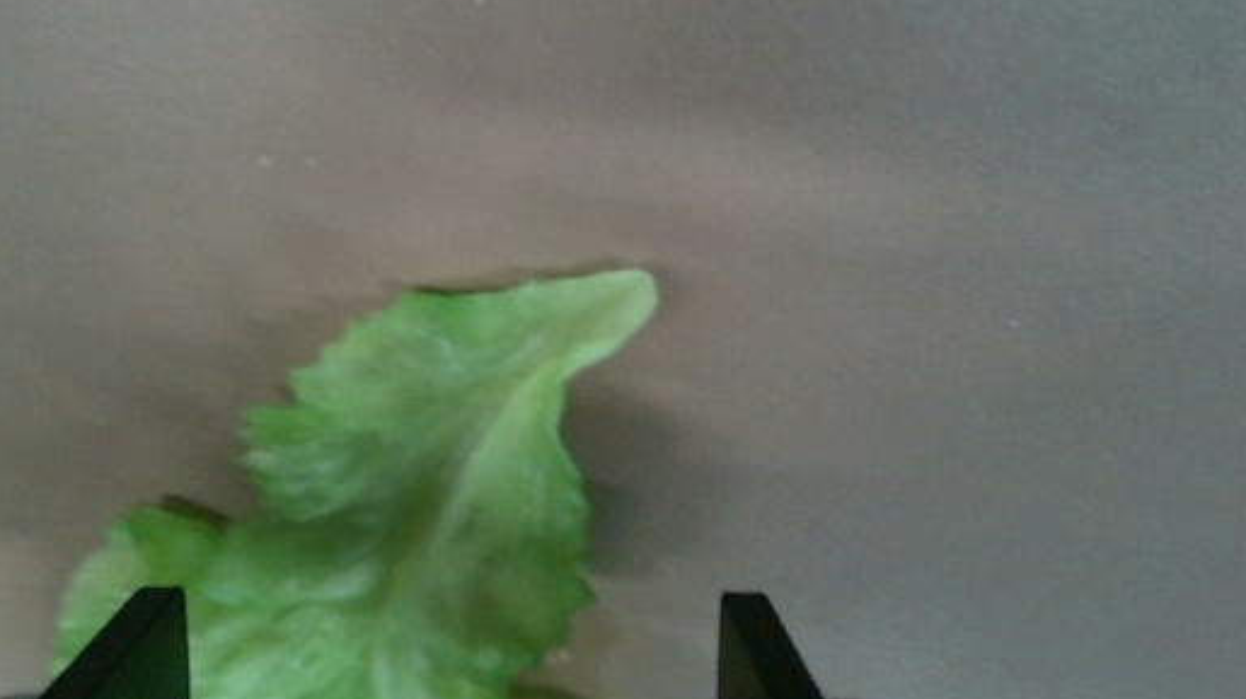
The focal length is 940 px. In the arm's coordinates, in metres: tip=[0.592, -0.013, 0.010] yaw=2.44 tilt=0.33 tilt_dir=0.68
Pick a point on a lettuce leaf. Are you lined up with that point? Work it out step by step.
Lettuce leaf: at (412, 584)
Spot straight below the gripper: (462, 615)
Offset right in the image ≈ -0.008 m
Offset up in the image ≈ 0.008 m
Image right, in the arm's axes = (cos(yaw), sin(yaw)) = (cos(2.44), sin(2.44)) = (-0.764, 0.645)
Image up, in the arm's axes = (-sin(yaw), cos(yaw)) = (-0.645, -0.764)
Move = offset right · image right + offset up · image up = -0.008 · (-0.764, 0.645) + 0.008 · (-0.645, -0.764) = (0.001, -0.011) m
Target = tip + move = (0.592, -0.013) + (0.001, -0.011) = (0.593, -0.024) m
Distance to move = √(0.001² + (-0.011)²) = 0.011 m
Lined up (within 0.02 m)? 0.011 < 0.02, so yes
